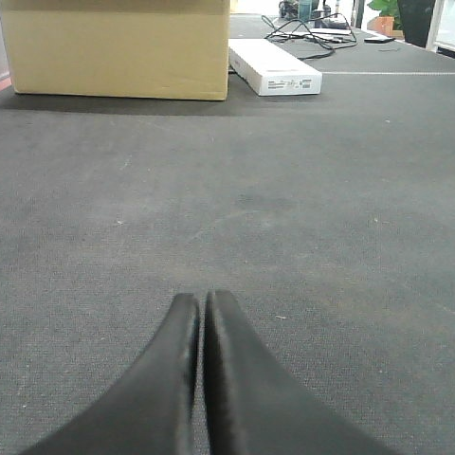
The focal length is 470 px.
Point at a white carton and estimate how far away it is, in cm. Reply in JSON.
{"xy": [275, 71], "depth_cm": 105.1}
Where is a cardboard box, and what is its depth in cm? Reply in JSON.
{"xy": [116, 46], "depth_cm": 94.7}
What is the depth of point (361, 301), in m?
0.39
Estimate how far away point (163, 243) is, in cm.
46.8
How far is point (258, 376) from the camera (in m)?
0.08
